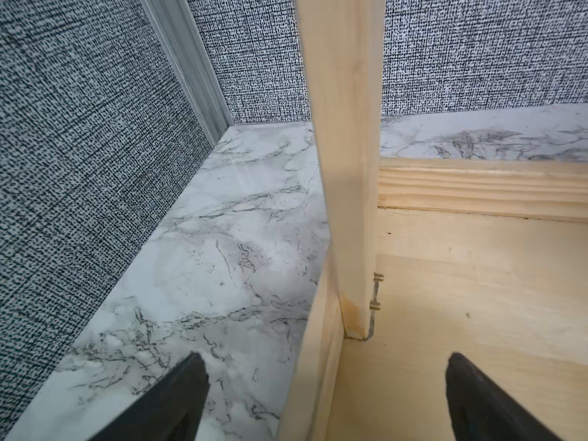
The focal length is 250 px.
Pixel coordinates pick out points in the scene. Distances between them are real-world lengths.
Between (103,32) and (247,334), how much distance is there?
359 mm

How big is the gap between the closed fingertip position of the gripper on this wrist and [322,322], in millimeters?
41

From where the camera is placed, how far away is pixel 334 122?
0.067 meters

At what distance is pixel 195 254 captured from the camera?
0.260m

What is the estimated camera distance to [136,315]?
227 millimetres

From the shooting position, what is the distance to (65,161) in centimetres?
28.1

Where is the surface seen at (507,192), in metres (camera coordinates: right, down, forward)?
(0.175, -0.022, 0.184)

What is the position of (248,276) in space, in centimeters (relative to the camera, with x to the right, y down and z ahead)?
(-3.9, 4.8, 22.8)

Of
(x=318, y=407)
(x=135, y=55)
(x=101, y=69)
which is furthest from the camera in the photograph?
(x=135, y=55)

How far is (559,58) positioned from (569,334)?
0.361 metres

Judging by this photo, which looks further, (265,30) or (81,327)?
(265,30)

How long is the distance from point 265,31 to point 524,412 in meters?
0.467

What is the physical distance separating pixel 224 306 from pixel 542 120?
1.383ft

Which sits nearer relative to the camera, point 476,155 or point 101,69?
point 476,155

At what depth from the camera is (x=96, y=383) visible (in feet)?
0.642

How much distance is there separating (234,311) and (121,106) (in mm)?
289

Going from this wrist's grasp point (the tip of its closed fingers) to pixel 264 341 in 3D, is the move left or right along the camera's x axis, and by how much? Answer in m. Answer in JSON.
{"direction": "left", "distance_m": 0.032}

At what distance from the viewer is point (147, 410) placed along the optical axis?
0.227 ft

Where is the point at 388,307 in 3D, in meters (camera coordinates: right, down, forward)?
(0.071, 0.060, 0.175)

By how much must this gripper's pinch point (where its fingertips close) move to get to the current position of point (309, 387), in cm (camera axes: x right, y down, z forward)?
(-0.3, 2.3, 2.2)

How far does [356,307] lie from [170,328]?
159 millimetres

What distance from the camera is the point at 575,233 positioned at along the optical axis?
0.176 metres

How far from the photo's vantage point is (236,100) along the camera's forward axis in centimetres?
45.9

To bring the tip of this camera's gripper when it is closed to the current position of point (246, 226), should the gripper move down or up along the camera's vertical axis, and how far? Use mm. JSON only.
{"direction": "up", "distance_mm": 46}

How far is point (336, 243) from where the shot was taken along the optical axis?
10.2cm

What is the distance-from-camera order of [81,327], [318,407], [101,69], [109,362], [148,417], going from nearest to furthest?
[148,417] < [318,407] < [109,362] < [81,327] < [101,69]
